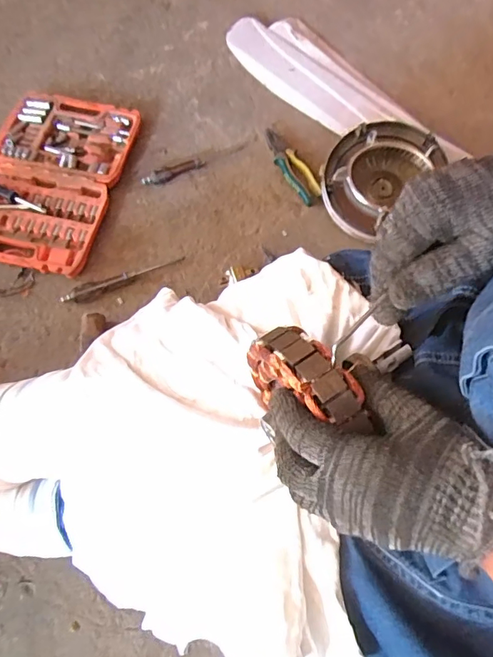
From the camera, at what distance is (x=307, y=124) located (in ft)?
3.159

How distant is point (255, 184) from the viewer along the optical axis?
896 mm

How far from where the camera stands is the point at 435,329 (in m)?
0.356

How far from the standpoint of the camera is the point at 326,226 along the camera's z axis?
2.857 feet

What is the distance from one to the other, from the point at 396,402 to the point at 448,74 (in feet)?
3.358

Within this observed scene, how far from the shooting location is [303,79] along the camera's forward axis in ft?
3.256

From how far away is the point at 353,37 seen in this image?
1.068 m

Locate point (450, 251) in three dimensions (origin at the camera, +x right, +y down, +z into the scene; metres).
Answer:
(0.126, -0.047, 0.289)

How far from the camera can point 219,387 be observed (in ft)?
1.333

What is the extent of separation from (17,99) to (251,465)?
2.953 feet

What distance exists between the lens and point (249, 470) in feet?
1.321

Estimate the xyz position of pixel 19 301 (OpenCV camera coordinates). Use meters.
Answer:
(-0.372, -0.045, 0.765)

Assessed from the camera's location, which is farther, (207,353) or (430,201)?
(207,353)

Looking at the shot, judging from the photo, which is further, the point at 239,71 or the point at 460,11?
the point at 460,11

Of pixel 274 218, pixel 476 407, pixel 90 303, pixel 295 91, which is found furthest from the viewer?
pixel 295 91

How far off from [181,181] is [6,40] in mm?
507

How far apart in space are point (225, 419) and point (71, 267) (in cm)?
48.8

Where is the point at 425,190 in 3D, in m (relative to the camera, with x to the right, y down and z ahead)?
(0.110, -0.085, 0.289)

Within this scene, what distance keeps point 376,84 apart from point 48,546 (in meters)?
1.024

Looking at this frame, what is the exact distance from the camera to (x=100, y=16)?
3.308 feet

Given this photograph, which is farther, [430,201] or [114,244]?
[114,244]

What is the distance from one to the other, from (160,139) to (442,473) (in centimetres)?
84.2

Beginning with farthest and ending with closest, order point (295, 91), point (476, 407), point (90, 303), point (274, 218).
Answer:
point (295, 91)
point (274, 218)
point (90, 303)
point (476, 407)
